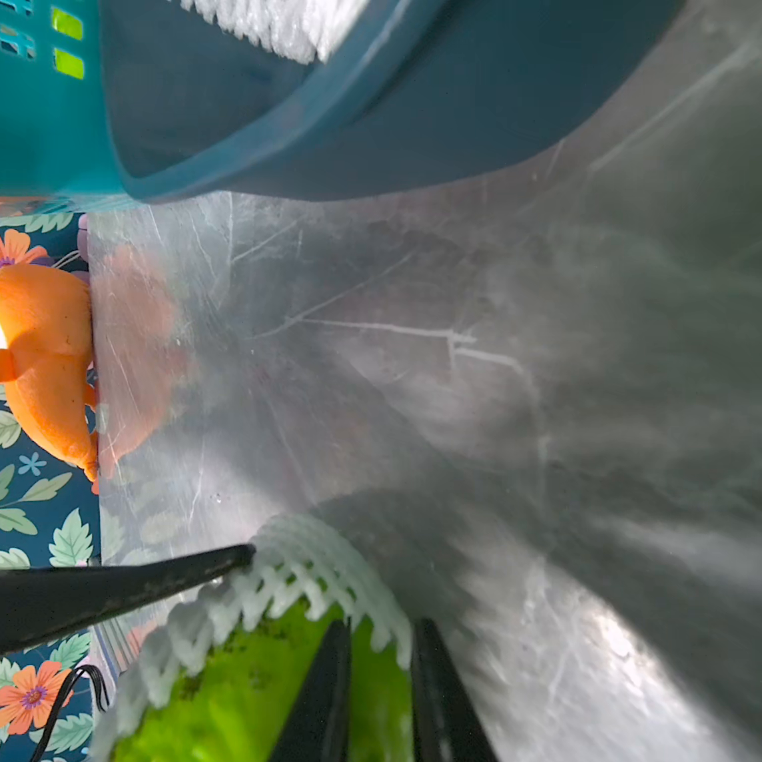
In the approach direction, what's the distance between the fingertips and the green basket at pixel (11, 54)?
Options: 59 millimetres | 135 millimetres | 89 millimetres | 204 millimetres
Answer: 89 millimetres
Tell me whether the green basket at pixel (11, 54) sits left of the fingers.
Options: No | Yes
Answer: Yes
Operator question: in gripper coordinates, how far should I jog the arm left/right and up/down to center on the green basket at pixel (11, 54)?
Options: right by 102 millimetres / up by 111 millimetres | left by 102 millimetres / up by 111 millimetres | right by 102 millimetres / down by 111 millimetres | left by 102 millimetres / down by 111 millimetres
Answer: left by 102 millimetres / up by 111 millimetres
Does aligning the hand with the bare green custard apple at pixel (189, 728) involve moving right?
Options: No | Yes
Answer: No
